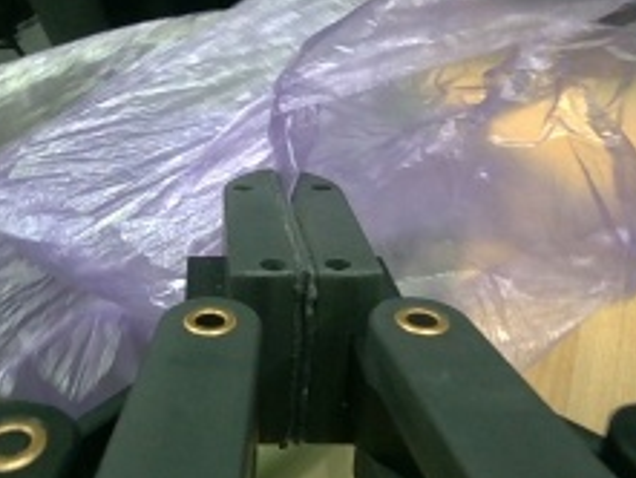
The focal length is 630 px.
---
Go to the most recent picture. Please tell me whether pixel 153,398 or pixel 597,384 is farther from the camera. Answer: pixel 597,384
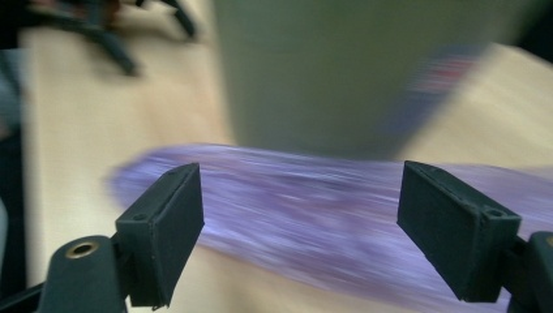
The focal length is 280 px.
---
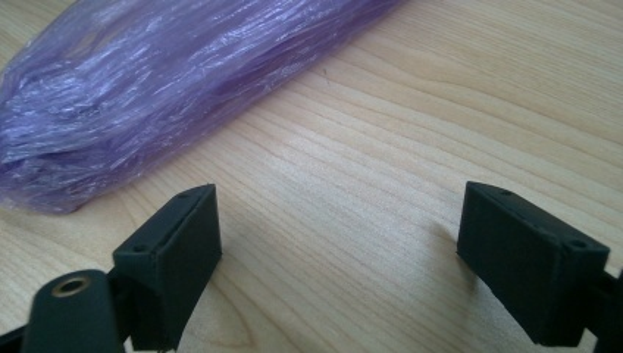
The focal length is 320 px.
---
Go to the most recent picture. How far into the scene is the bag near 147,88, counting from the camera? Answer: roughly 12.4 centimetres
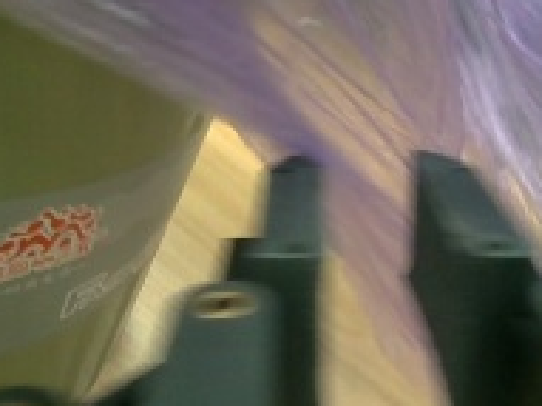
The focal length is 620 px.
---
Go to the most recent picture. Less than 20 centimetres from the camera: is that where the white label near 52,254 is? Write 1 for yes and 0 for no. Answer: 1
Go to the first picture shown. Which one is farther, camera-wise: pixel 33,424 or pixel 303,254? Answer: pixel 303,254
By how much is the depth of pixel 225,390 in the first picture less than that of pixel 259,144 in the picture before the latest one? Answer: 5.9 centimetres
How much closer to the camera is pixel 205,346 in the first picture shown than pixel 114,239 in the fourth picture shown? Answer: 7.8 centimetres
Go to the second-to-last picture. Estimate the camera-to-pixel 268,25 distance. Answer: roughly 13.7 centimetres
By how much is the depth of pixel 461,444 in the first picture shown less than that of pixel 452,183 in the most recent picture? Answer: 3.3 centimetres
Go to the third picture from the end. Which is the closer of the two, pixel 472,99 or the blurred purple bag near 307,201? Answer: the blurred purple bag near 307,201
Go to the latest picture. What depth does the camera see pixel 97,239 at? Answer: roughly 14.3 centimetres
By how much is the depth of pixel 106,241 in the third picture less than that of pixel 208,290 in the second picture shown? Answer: 5.5 centimetres
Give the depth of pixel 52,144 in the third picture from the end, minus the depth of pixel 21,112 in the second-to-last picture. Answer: 10.0 centimetres
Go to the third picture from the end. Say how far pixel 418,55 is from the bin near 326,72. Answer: roughly 4.3 centimetres
